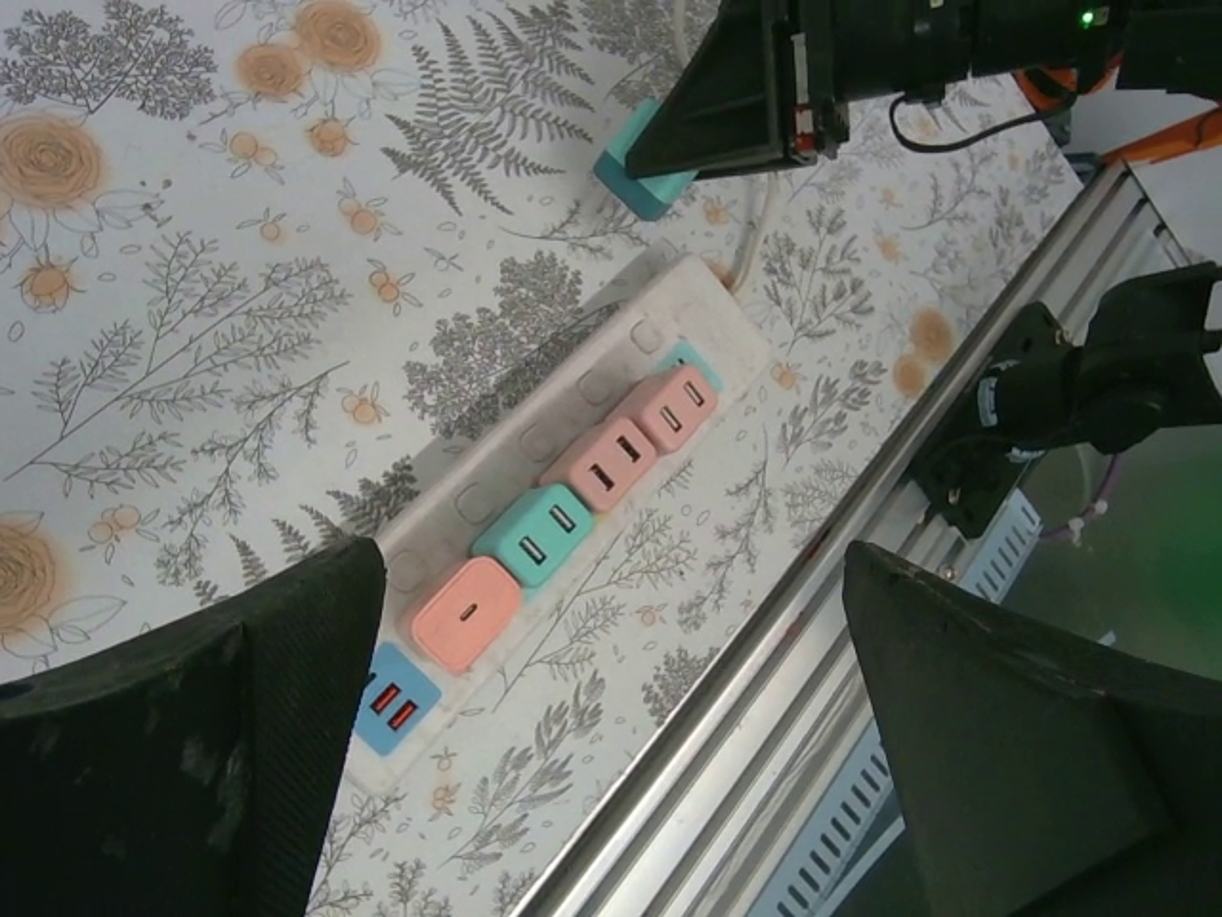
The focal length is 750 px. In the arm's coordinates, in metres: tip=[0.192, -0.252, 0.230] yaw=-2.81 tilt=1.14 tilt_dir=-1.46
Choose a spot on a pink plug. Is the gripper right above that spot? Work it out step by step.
Pink plug: pixel (468, 612)
Going straight down, the gripper lands at: (450, 589)
Offset right in the image ≈ 0.008 m
Offset up in the image ≈ -0.009 m
Image right, in the arm's axes = (cos(yaw), sin(yaw)) = (cos(-2.81), sin(-2.81)) = (-0.946, -0.326)
Image up, in the arm's axes = (-sin(yaw), cos(yaw)) = (0.326, -0.946)
Move = offset right × image right + offset up × image up = 0.008 × (-0.946, -0.326) + (-0.009) × (0.326, -0.946) = (-0.011, 0.006) m
New position = tip + move = (0.192, -0.252) + (-0.011, 0.006) = (0.181, -0.246) m
Distance to move = √((-0.011)² + 0.006²) = 0.013 m
Lined up (within 0.02 m)? 0.013 < 0.02, so yes
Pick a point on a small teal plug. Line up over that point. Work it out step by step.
Small teal plug: pixel (646, 195)
Going straight down, the gripper lands at: (450, 589)
Offset right in the image ≈ 0.100 m
Offset up in the image ≈ 0.208 m
Image right, in the arm's axes = (cos(yaw), sin(yaw)) = (cos(-2.81), sin(-2.81)) = (-0.946, -0.326)
Image up, in the arm's axes = (-sin(yaw), cos(yaw)) = (0.326, -0.946)
Move = offset right × image right + offset up × image up = 0.100 × (-0.946, -0.326) + 0.208 × (0.326, -0.946) = (-0.027, -0.229) m
New position = tip + move = (0.192, -0.252) + (-0.027, -0.229) = (0.165, -0.481) m
Distance to move = √((-0.027)² + (-0.229)²) = 0.231 m
Lined up already (within 0.02 m)? 0.231 ≥ 0.02, so no
